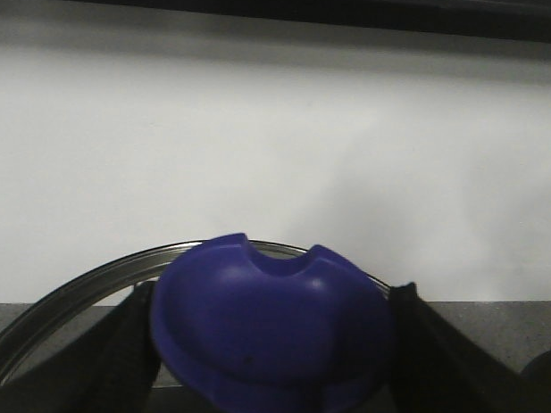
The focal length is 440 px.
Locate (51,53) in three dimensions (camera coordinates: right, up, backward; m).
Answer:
(-0.164, 0.112, -0.323)

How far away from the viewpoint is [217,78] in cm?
34.7

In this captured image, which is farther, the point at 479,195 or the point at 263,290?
the point at 479,195

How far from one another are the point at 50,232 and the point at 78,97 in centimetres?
13.8

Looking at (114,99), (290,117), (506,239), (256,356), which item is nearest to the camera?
(256,356)

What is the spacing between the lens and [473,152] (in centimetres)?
41.3

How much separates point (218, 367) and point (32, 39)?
313 millimetres

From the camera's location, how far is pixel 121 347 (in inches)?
3.34

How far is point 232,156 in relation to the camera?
1.266 feet

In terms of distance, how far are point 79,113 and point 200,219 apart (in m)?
0.140

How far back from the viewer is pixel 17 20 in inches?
12.16

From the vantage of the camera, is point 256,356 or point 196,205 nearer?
point 256,356

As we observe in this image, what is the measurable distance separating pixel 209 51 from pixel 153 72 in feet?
0.153

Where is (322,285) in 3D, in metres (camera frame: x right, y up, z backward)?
(0.012, -0.021, -0.115)

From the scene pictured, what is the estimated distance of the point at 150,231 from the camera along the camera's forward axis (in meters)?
0.420

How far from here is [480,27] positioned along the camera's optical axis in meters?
0.292

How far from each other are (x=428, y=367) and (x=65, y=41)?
0.331 metres

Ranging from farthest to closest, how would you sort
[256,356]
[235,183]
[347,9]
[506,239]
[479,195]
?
1. [506,239]
2. [479,195]
3. [235,183]
4. [347,9]
5. [256,356]

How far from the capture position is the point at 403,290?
0.344 feet

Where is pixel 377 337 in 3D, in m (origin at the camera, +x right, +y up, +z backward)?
(0.024, -0.031, -0.105)

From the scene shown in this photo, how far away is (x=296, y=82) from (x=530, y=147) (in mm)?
237

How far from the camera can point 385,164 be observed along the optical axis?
1.343 feet

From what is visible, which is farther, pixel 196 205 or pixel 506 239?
pixel 506 239
